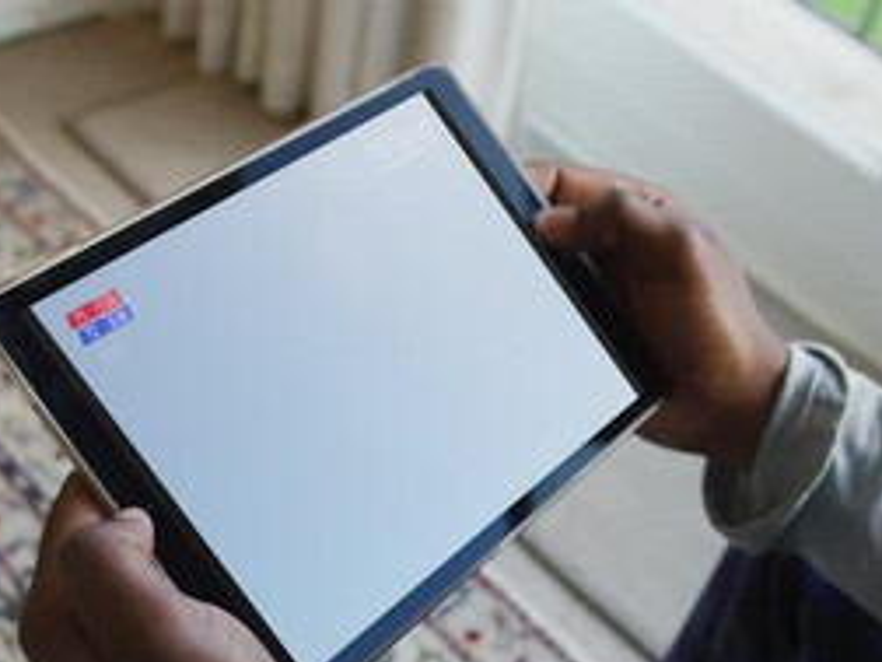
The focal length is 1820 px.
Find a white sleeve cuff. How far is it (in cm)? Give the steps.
Location: (782, 453)
Edges: (736, 544), (834, 352)
Span in the image = √((834 − 736)² + (544 − 352)²) = 216 px
Physical span ≈ 8.5 cm
Distance from the camera = focal length × physical span / span in the image = 1820 × 8.5 / 216 = 71.6 cm
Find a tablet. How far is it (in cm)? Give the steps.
Location: (327, 373)
Edges: (61, 436), (607, 309)
Span in the image = √((607 − 61)² + (436 − 309)²) = 561 px
Physical span ≈ 21.0 cm
Distance from the camera = focal length × physical span / span in the image = 1820 × 21.0 / 561 = 68.1 cm
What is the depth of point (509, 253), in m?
0.74
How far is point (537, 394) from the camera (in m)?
0.73
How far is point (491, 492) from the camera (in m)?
0.71
